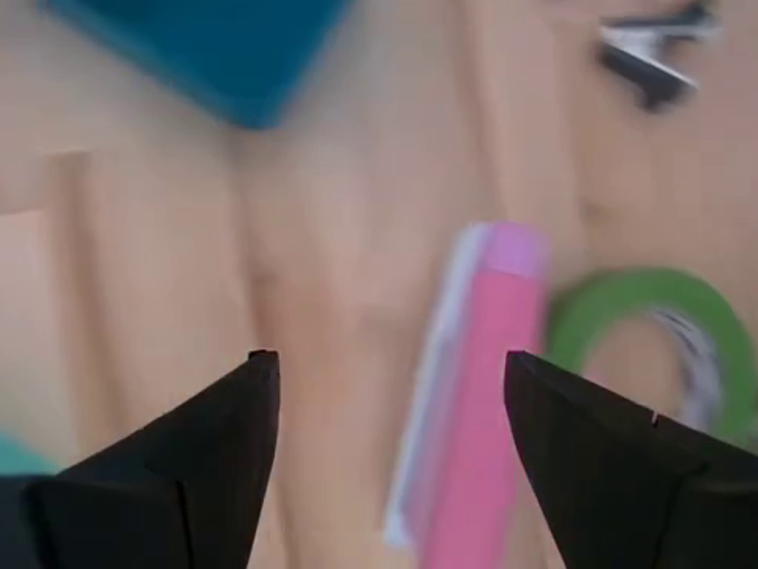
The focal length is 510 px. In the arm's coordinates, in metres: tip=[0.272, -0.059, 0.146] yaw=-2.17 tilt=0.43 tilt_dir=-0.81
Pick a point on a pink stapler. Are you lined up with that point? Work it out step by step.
Pink stapler: at (461, 394)
Where the gripper would land: (341, 347)
Error right in the picture ≈ 0.046 m
Error up in the picture ≈ -0.018 m
Picture right, in the arm's axes = (cos(yaw), sin(yaw)) = (cos(-2.17), sin(-2.17)) = (-0.564, -0.826)
Picture up, in the arm's axes = (-sin(yaw), cos(yaw)) = (0.826, -0.564)
Move = error right * picture right + error up * picture up = 0.046 * (-0.564, -0.826) + (-0.018) * (0.826, -0.564) = (-0.041, -0.028) m
Target = tip + move = (0.272, -0.059) + (-0.041, -0.028) = (0.231, -0.087) m
Distance to move = sqrt((-0.041)^2 + (-0.028)^2) = 0.050 m
Lined up (within 0.02 m)? 0.050 >= 0.02, so no
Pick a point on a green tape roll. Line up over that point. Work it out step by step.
Green tape roll: at (662, 342)
Where the gripper would land: (341, 347)
Error right in the picture ≈ 0.183 m
Error up in the picture ≈ 0.001 m
Picture right, in the arm's axes = (cos(yaw), sin(yaw)) = (cos(-2.17), sin(-2.17)) = (-0.564, -0.826)
Picture up, in the arm's axes = (-sin(yaw), cos(yaw)) = (0.826, -0.564)
Move = error right * picture right + error up * picture up = 0.183 * (-0.564, -0.826) + 0.001 * (0.826, -0.564) = (-0.102, -0.152) m
Target = tip + move = (0.272, -0.059) + (-0.102, -0.152) = (0.170, -0.211) m
Distance to move = sqrt((-0.102)^2 + (-0.152)^2) = 0.183 m
Lined up before the move (within 0.02 m)? 0.183 >= 0.02, so no
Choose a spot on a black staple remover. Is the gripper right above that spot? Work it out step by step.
Black staple remover: at (649, 51)
Where the gripper would land: (341, 347)
Error right in the picture ≈ 0.167 m
Error up in the picture ≈ 0.160 m
Picture right, in the arm's axes = (cos(yaw), sin(yaw)) = (cos(-2.17), sin(-2.17)) = (-0.564, -0.826)
Picture up, in the arm's axes = (-sin(yaw), cos(yaw)) = (0.826, -0.564)
Move = error right * picture right + error up * picture up = 0.167 * (-0.564, -0.826) + 0.160 * (0.826, -0.564) = (0.038, -0.228) m
Target = tip + move = (0.272, -0.059) + (0.038, -0.228) = (0.310, -0.287) m
Distance to move = sqrt(0.038^2 + (-0.228)^2) = 0.231 m
Lined up (within 0.02 m)? 0.231 >= 0.02, so no
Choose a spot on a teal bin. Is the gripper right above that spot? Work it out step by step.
Teal bin: at (212, 46)
Where the gripper would land: (341, 347)
Error right in the picture ≈ -0.067 m
Error up in the picture ≈ 0.151 m
Picture right, in the arm's axes = (cos(yaw), sin(yaw)) = (cos(-2.17), sin(-2.17)) = (-0.564, -0.826)
Picture up, in the arm's axes = (-sin(yaw), cos(yaw)) = (0.826, -0.564)
Move = error right * picture right + error up * picture up = -0.067 * (-0.564, -0.826) + 0.151 * (0.826, -0.564) = (0.163, -0.030) m
Target = tip + move = (0.272, -0.059) + (0.163, -0.030) = (0.435, -0.089) m
Distance to move = sqrt(0.163^2 + (-0.030)^2) = 0.166 m
Lined up (within 0.02 m)? 0.166 >= 0.02, so no
